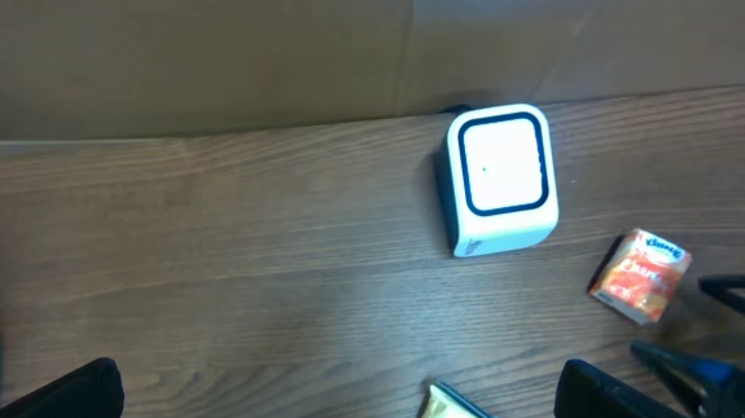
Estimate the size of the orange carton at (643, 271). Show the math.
Real size: about 7.9 cm
Edge pixels: (621, 311), (663, 238)
Size in the image = sqrt((663 - 621)^2 + (311 - 238)^2) = 84 px
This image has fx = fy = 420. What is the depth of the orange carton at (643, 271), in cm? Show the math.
Depth = focal length * real size / size in the image = 420 * 7.9 / 84 = 39.5 cm
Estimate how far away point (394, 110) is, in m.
0.468
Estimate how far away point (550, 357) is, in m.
0.393
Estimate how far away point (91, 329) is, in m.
0.427
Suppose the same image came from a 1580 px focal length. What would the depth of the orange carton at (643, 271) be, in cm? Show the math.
Depth = focal length * real size / size in the image = 1580 * 7.9 / 84 = 148.6 cm
